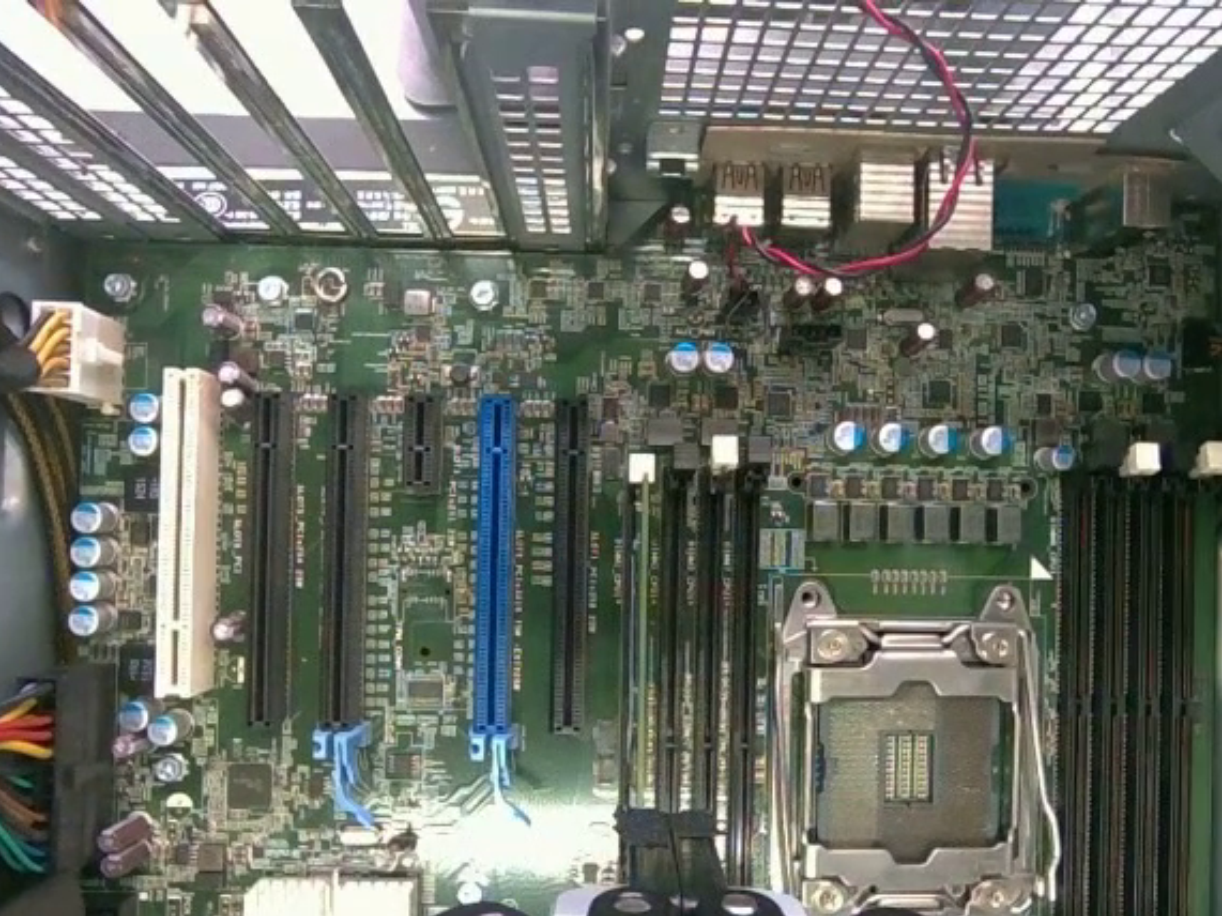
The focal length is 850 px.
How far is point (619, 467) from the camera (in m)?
0.234
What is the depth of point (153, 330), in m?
0.231
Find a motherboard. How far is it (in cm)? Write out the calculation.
Location: (510, 551)
Edges: (90, 636), (1209, 608)
Span in pixels = √((1209 - 90)² + (636 - 608)²) = 1119 px
Real span ≈ 31.5 cm
Distance from the camera = focal length × real span / span in pixels = 850 × 31.5 / 1119 = 23.9 cm
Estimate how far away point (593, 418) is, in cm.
23.4
